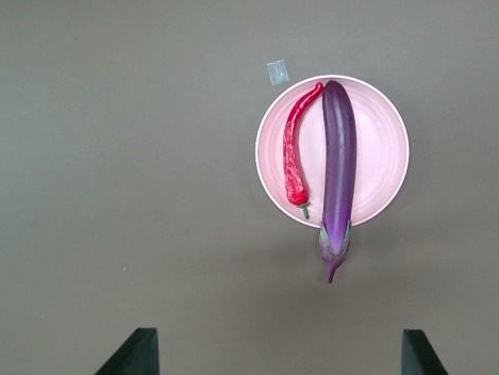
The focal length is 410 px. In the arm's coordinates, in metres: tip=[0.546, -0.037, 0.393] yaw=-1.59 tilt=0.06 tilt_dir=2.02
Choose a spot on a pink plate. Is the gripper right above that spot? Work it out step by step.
Pink plate: at (378, 151)
Going straight down, the gripper lands at: (316, 194)
Offset right in the image ≈ 0.083 m
Offset up in the image ≈ 0.056 m
Image right, in the arm's axes = (cos(yaw), sin(yaw)) = (cos(-1.59), sin(-1.59)) = (-0.019, -1.000)
Image up, in the arm's axes = (-sin(yaw), cos(yaw)) = (1.000, -0.019)
Move = offset right × image right + offset up × image up = 0.083 × (-0.019, -1.000) + 0.056 × (1.000, -0.019) = (0.054, -0.084) m
Goal = tip + move = (0.546, -0.037) + (0.054, -0.084) = (0.600, -0.121) m
Distance to move = √(0.054² + (-0.084)²) = 0.100 m
Lined up (within 0.02 m)? 0.100 ≥ 0.02, so no
